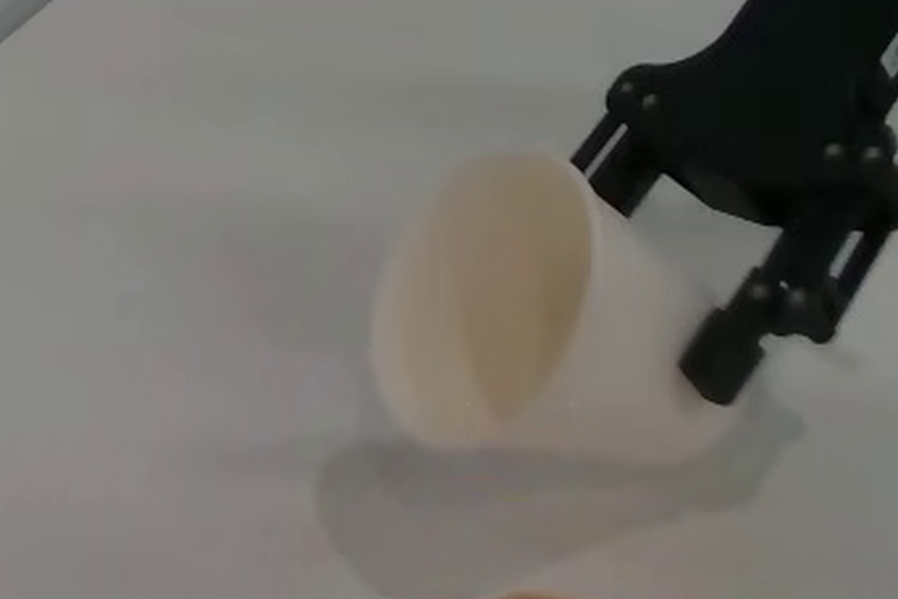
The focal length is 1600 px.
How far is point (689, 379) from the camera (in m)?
0.407
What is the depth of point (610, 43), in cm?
73.5
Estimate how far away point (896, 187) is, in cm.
40.4
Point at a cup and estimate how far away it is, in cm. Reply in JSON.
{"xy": [531, 324], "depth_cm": 41.2}
